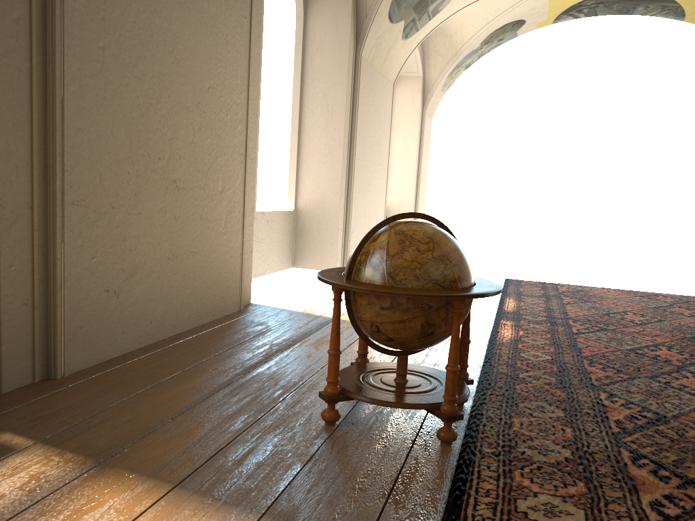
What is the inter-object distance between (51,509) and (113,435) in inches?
33.5

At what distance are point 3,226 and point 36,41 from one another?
4.35ft

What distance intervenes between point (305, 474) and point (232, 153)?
4579 millimetres

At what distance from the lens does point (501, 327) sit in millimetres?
7383

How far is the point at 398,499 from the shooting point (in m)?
3.10

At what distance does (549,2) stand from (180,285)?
1521cm

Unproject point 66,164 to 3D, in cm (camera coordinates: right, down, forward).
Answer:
(-209, -80, 447)

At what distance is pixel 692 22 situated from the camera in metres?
18.0

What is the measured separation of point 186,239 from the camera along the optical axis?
6.20 m

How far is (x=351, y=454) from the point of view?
142 inches

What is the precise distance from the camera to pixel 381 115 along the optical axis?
13685 millimetres

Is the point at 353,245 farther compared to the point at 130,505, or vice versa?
the point at 353,245

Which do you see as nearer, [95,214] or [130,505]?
[130,505]

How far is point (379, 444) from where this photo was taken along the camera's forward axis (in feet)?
12.3

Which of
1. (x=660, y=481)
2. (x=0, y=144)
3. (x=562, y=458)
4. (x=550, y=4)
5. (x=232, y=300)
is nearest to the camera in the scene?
(x=660, y=481)

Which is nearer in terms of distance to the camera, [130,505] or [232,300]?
[130,505]

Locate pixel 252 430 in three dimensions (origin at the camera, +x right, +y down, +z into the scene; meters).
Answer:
(-0.61, 1.01, 3.87)

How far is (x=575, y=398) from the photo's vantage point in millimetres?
4808

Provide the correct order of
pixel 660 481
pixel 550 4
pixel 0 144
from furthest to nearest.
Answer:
pixel 550 4 → pixel 0 144 → pixel 660 481

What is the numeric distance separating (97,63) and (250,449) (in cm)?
322

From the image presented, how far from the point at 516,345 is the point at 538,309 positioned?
8.35 feet

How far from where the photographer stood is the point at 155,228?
5.66 m

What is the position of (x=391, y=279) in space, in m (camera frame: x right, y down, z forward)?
(0.28, 0.05, 3.79)
